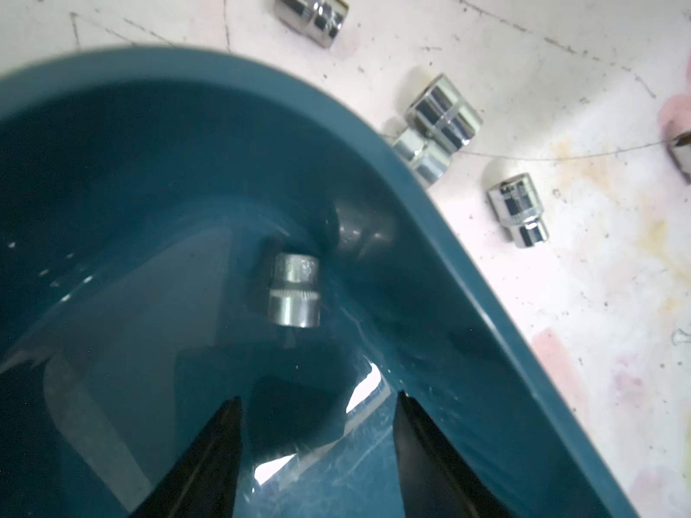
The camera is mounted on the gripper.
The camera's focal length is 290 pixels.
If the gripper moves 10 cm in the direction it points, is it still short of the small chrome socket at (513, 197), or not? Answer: No.
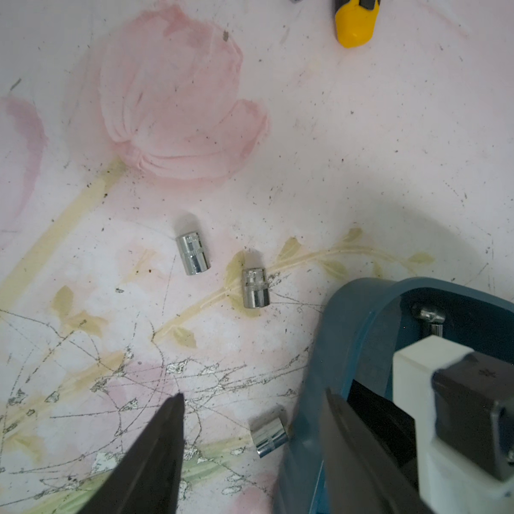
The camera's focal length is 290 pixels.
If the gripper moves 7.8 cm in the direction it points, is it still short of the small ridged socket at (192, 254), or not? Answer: Yes.
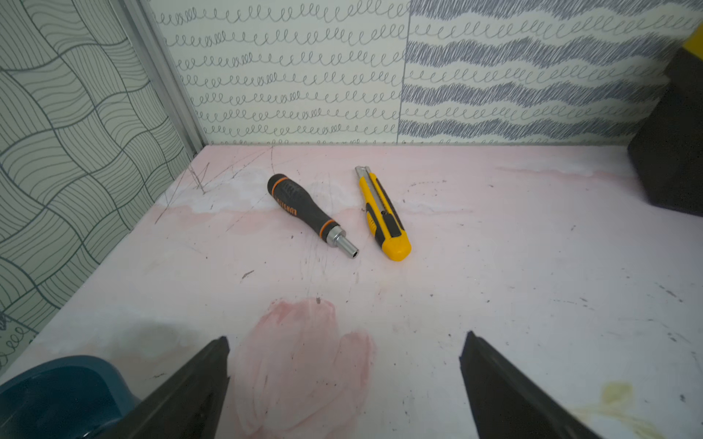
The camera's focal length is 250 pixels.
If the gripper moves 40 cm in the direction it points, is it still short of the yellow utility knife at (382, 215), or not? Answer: No.
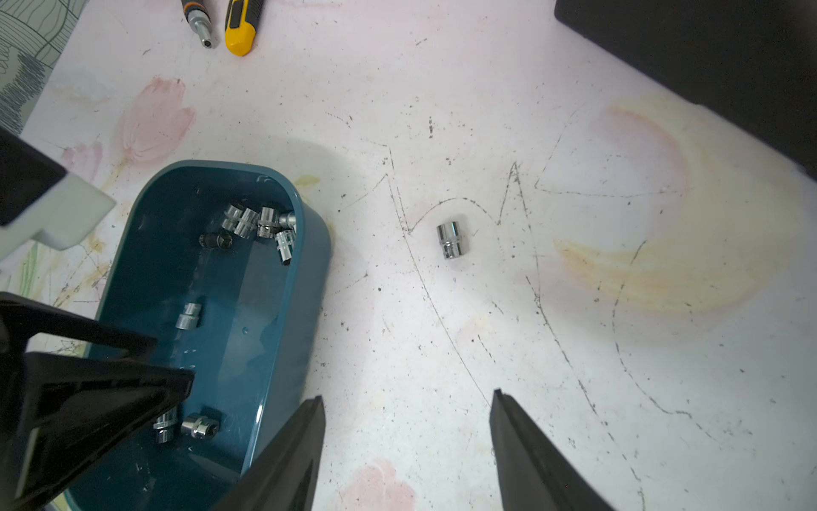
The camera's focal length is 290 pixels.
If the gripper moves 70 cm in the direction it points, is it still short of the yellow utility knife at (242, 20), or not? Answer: No.
